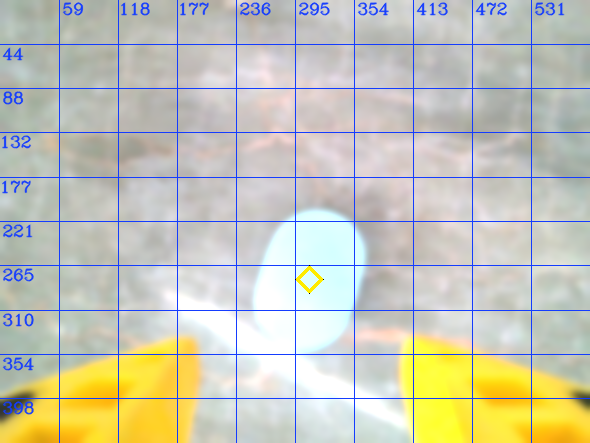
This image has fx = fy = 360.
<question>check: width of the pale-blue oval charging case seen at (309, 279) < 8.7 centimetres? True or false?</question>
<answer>true</answer>
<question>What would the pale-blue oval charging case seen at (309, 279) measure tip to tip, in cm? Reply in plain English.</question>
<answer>My estimate is 5.9 centimetres.</answer>
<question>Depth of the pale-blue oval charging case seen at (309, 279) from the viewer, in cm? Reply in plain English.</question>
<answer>About 15.0 centimetres.</answer>
